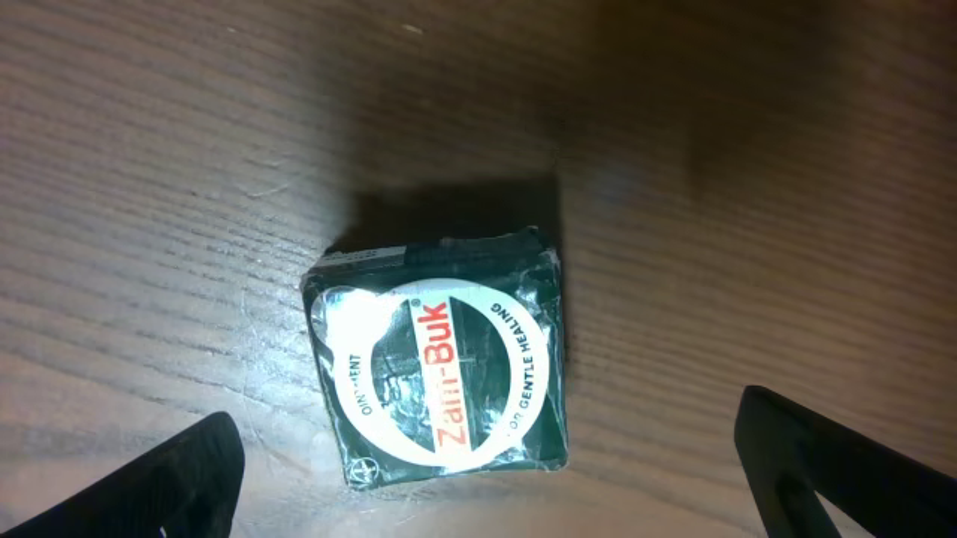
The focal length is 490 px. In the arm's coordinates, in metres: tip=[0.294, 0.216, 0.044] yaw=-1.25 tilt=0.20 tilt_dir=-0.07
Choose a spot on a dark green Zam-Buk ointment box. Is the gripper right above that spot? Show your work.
Dark green Zam-Buk ointment box: pixel (434, 316)
Going straight down, the gripper lands at: (465, 379)
Offset right in the image ~ -0.007 m
Offset up in the image ~ 0.016 m
Image right, in the arm's axes = (cos(yaw), sin(yaw)) = (cos(-1.25), sin(-1.25)) = (0.315, -0.949)
Image up, in the arm's axes = (-sin(yaw), cos(yaw)) = (0.949, 0.315)
Move = offset right * image right + offset up * image up = -0.007 * (0.315, -0.949) + 0.016 * (0.949, 0.315) = (0.013, 0.012) m
Target = tip + move = (0.294, 0.216) + (0.013, 0.012) = (0.307, 0.228) m
Length of the move = sqrt(0.013**2 + 0.012**2) = 0.018 m
Lined up (within 0.02 m)? 0.018 < 0.02, so yes
